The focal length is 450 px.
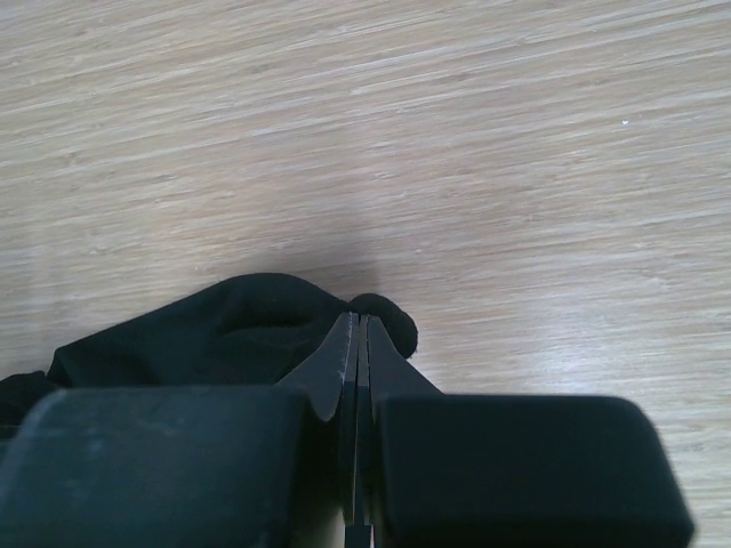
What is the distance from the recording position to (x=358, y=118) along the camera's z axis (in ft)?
1.08

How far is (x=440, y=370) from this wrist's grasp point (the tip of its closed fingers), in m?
0.17

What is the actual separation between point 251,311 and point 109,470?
295 millimetres

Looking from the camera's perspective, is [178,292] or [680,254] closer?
[680,254]

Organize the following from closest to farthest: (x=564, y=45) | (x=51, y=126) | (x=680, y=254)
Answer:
1. (x=680, y=254)
2. (x=564, y=45)
3. (x=51, y=126)

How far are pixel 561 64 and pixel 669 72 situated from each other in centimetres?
6.9

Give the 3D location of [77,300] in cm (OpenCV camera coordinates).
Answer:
(-23.8, 2.2, 36.3)

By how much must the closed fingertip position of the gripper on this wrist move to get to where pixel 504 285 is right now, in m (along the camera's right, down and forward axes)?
(0.096, -0.010, 0.153)

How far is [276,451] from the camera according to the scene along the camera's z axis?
0.04m

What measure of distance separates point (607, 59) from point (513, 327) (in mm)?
193

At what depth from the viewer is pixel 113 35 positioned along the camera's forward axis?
1.228 ft

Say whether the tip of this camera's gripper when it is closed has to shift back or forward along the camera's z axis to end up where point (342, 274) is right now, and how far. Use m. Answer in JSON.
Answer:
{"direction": "forward", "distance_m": 0.174}

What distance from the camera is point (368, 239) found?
0.32 meters

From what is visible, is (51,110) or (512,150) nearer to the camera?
(512,150)

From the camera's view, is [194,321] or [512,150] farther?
[194,321]

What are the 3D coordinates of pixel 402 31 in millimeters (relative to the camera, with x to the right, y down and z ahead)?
(26, -179, 329)

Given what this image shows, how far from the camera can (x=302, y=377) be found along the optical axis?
0.09 meters

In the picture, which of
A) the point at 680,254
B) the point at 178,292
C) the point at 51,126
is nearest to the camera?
the point at 680,254

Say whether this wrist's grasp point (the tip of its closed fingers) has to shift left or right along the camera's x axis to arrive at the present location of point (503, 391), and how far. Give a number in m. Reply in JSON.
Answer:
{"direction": "right", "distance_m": 0.093}

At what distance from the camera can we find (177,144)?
35.6 cm

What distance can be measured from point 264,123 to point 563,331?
264 mm

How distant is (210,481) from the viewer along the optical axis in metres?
0.03

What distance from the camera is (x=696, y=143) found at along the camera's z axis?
0.29 m

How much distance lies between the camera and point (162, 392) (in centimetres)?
3.5

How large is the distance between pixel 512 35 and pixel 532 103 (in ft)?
0.17

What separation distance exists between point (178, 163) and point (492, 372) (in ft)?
0.94

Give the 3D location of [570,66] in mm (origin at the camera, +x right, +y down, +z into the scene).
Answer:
(140, -142, 305)
